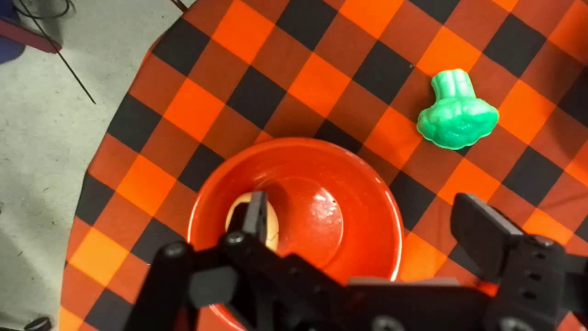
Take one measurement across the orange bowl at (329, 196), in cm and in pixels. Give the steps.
Actual size: about 14.7 cm
Opposite edges: (205, 182), (402, 228)
Size in pixels = sqrt((402 - 205)^2 + (228 - 182)^2) = 202 px
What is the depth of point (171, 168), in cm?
30.0
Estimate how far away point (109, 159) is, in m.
0.30
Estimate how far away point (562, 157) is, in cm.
29.4
